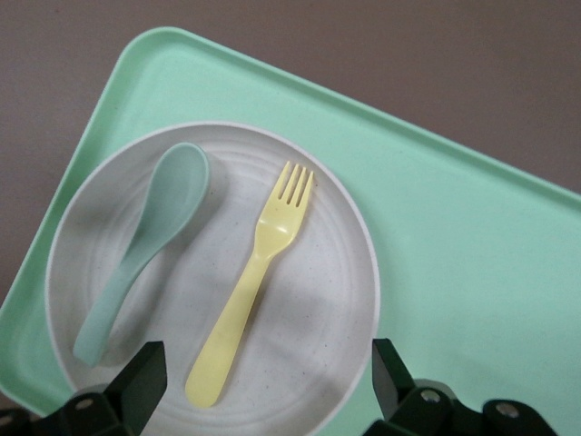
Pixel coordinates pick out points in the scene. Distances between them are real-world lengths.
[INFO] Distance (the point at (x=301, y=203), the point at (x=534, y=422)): 148 mm.
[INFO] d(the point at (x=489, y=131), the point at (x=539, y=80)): 43 mm.
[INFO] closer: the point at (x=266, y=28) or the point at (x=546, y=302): The point at (x=546, y=302).
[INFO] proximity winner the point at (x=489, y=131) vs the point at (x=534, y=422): The point at (x=534, y=422).
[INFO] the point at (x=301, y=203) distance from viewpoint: 213 mm.
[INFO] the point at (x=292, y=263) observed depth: 219 mm.
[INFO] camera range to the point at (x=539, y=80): 214 mm.
